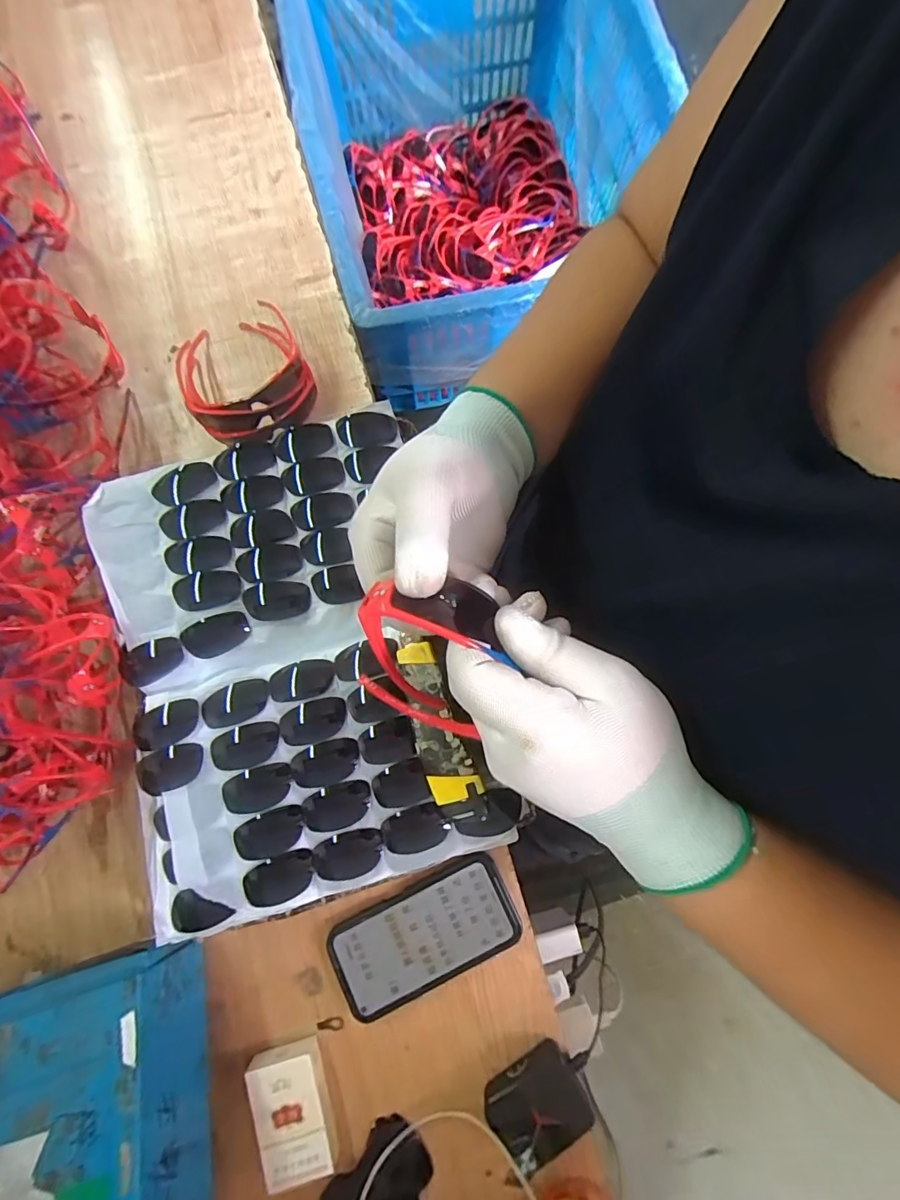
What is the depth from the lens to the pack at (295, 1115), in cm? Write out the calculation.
Edge pixels: (278, 1046), (305, 1184)
True span parallel to the image plane ≈ 11.8 cm
Span in pixels = √((305 − 278)² + (1184 − 1046)²) = 141 px
Focal length ≈ 480 px
Distance from the camera = focal length × true span / span in pixels = 480 × 11.8 / 141 = 40.2 cm
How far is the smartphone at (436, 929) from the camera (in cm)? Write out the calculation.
Edge pixels: (339, 984), (509, 892)
True span parallel to the image plane ≈ 17.4 cm
Span in pixels = √((509 − 339)² + (984 − 892)²) = 193 px
Distance from the camera = focal length × true span / span in pixels = 480 × 17.4 / 193 = 43.3 cm
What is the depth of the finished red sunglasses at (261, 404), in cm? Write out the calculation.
Edge pixels: (186, 408), (302, 351)
True span parallel to the image plane ≈ 13.7 cm
Span in pixels = √((302 − 186)² + (408 − 351)²) = 129 px
Distance from the camera = focal length × true span / span in pixels = 480 × 13.7 / 129 = 51.0 cm
